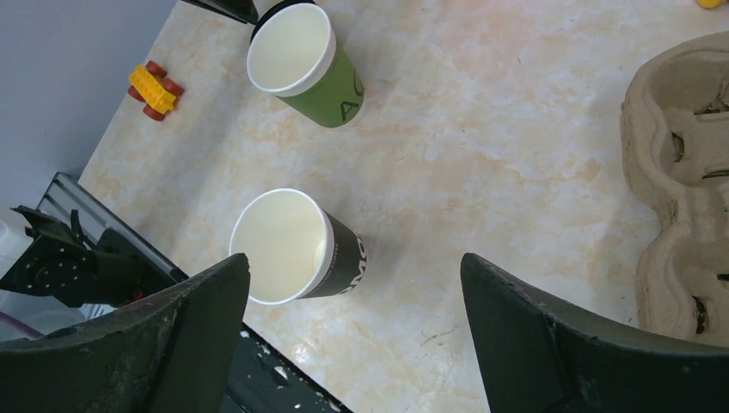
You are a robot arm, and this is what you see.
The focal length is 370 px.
How far forward along the gripper's pointing direction does the green cup sit relative to the gripper's fingertips? Tell me briefly.
Close to 10.9 inches.
Is the gripper lined up with the green cup to within 1.9 inches? Return a boolean.
false
